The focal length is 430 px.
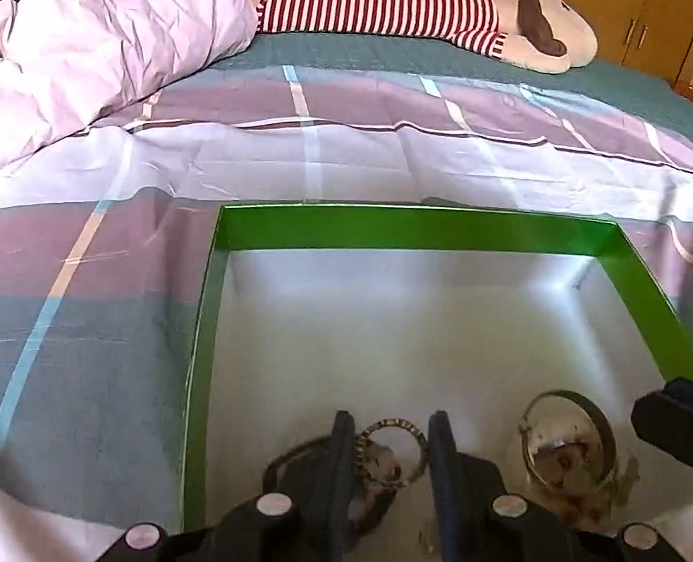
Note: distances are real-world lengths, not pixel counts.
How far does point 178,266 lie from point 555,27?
3.101 feet

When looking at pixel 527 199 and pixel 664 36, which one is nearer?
pixel 527 199

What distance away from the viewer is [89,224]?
34.3 cm

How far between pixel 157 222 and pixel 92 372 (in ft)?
0.467

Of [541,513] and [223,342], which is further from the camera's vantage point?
[223,342]

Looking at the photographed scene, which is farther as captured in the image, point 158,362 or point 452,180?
point 452,180

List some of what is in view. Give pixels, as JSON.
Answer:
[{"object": "beaded ring", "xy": [390, 453]}, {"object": "dark round case", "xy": [374, 512]}]

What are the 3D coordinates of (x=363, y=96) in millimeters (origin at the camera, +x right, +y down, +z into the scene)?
(19, -254, 559)

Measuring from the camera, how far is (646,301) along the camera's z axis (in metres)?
0.242

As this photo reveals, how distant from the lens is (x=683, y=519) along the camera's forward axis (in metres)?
0.185

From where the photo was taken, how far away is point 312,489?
0.085m

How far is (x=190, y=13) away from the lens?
53.9 centimetres

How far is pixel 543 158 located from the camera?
48.7 centimetres

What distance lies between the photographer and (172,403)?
234mm

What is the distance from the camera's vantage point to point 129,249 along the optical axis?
31.9 cm

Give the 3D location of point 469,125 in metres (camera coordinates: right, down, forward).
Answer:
(0.158, -0.208, 0.530)

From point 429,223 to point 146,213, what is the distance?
23.9 centimetres

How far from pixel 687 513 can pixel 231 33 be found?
0.817 metres
